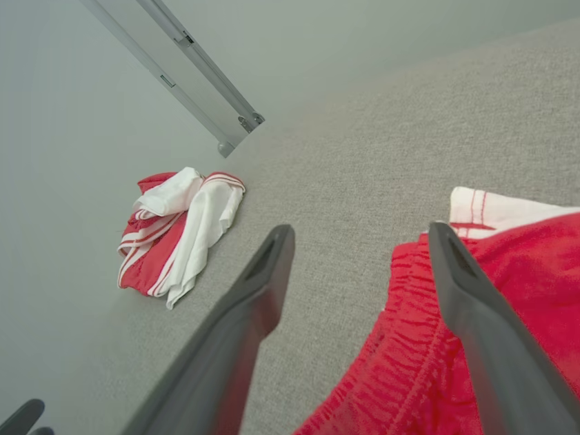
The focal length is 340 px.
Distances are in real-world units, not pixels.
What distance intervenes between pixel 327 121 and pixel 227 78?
2.178 feet

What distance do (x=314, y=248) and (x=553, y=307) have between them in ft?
0.52

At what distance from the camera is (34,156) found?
2.323 ft

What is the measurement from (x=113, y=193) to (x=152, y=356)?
61.2 centimetres

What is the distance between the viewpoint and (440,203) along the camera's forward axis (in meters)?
0.20

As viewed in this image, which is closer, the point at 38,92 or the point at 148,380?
the point at 148,380

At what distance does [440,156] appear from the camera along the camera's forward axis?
22.6 centimetres

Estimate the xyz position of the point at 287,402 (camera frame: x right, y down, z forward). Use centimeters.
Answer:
(-0.1, 10.0, 18.9)

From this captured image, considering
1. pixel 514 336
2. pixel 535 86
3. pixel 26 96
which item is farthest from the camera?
pixel 26 96

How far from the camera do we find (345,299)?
20.2 cm

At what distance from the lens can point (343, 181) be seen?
0.28 meters

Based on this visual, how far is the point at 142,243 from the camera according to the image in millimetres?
395

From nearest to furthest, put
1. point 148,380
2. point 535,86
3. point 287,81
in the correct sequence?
point 535,86, point 148,380, point 287,81

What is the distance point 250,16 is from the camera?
2.444ft

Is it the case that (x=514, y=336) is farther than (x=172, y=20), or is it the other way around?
(x=172, y=20)

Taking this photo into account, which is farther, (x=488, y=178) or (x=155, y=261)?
(x=155, y=261)

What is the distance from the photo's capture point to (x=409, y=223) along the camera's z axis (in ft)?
0.67

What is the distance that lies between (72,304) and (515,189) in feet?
2.73

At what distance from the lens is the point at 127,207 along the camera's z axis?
84.0 cm

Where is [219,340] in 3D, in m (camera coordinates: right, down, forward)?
(-0.014, 0.025, 0.073)

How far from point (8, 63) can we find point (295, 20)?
20.77 inches

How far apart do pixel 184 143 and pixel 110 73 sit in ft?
0.74

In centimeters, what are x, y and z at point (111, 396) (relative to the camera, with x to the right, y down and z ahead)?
(-15.2, 15.3, 32.1)
